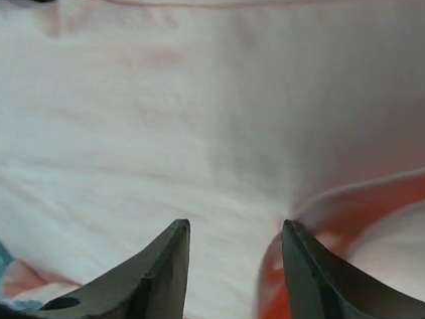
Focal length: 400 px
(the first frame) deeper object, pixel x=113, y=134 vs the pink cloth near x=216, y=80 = Pixel x=113, y=134
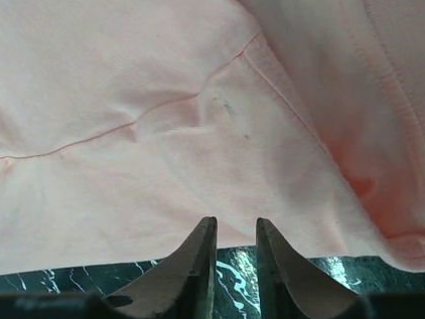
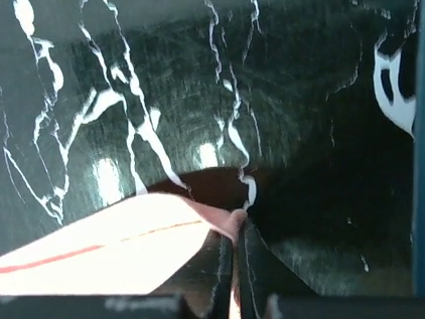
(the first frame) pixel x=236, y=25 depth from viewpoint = 5 inches
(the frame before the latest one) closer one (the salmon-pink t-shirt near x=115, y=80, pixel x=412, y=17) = Pixel x=412, y=17
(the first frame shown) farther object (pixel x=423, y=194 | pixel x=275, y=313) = Pixel x=275, y=313
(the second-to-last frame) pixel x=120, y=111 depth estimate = 8 inches
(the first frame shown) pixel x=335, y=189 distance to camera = 5 inches
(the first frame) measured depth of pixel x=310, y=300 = 4 inches
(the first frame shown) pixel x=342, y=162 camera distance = 5 inches
